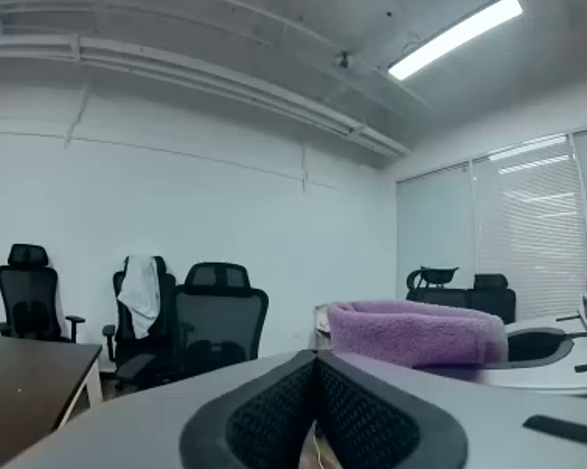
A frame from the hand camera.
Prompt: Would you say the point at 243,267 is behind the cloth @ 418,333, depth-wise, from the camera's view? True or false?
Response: True

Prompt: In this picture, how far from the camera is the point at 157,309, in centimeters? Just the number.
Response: 178.5

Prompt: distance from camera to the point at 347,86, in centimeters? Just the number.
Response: 267.8

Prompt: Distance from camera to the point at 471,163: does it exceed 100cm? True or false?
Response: True

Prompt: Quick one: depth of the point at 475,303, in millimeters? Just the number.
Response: 1687

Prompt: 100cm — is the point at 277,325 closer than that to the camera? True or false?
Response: False

